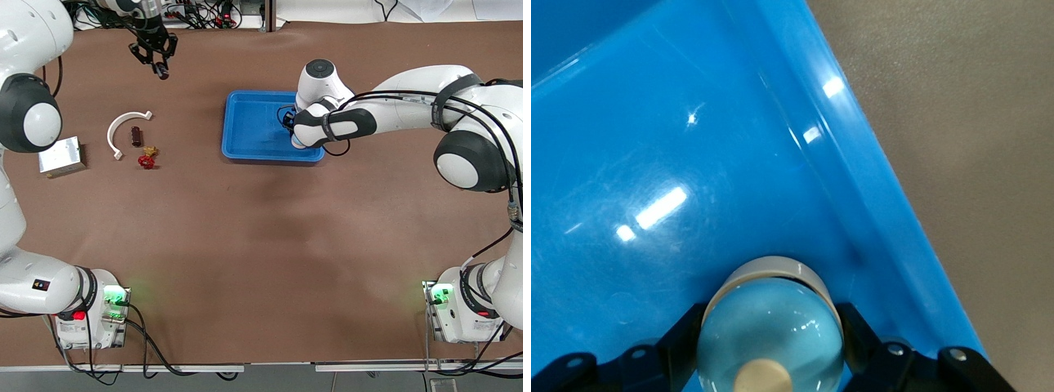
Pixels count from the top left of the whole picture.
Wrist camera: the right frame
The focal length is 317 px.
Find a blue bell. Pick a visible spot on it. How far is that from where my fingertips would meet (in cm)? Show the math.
Where the fingertips would meet: pixel (773, 312), depth ≈ 16.4 cm
Blue bell: pixel (769, 335), depth ≈ 11.1 cm
Forward = object depth - fingertip depth = 11.1 - 16.4 = -5.3 cm
Right of the fingertips ≈ 0.2 cm
Down from the fingertips ≈ -1.1 cm
Total distance = √(forward² + right² + down²) = √((-5.3)² + 0.2² + (-1.1)²) = 5.4 cm
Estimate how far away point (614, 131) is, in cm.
14.2
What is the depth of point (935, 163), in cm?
14.1
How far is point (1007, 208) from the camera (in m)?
0.142
